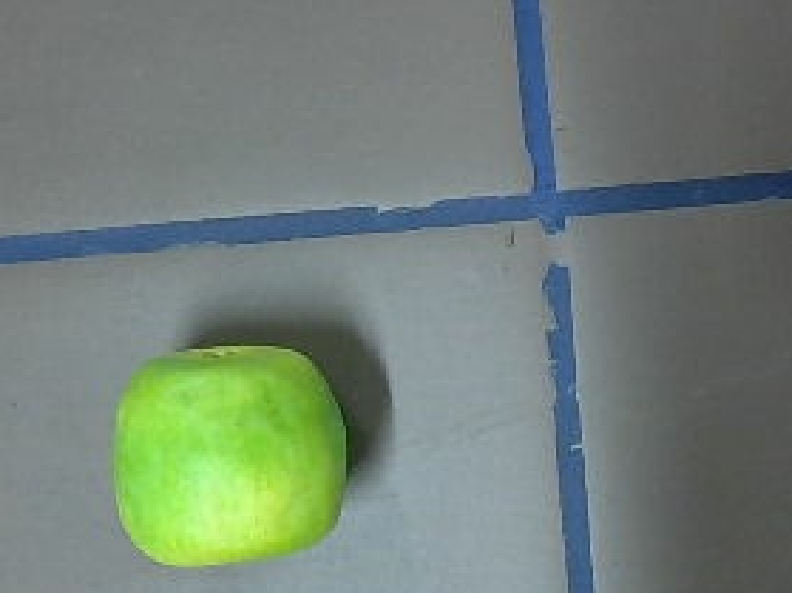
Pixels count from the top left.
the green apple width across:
7 centimeters
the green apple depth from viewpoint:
42 centimeters
